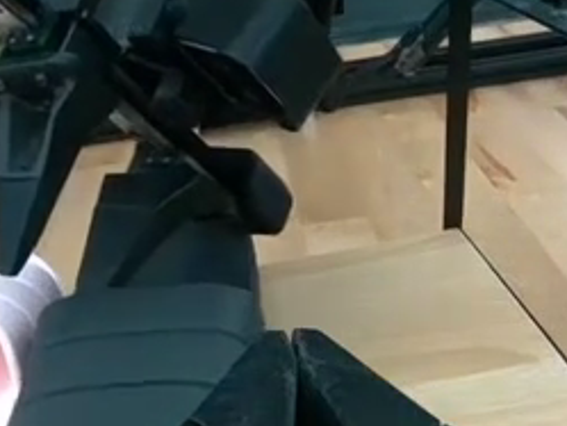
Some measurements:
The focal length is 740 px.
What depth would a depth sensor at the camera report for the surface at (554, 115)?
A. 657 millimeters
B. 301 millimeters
A.
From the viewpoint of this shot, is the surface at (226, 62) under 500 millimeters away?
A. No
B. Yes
B.
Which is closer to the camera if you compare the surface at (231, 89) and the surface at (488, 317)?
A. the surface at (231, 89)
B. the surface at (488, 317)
A.
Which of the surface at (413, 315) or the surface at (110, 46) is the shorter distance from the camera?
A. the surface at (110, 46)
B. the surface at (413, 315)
A.
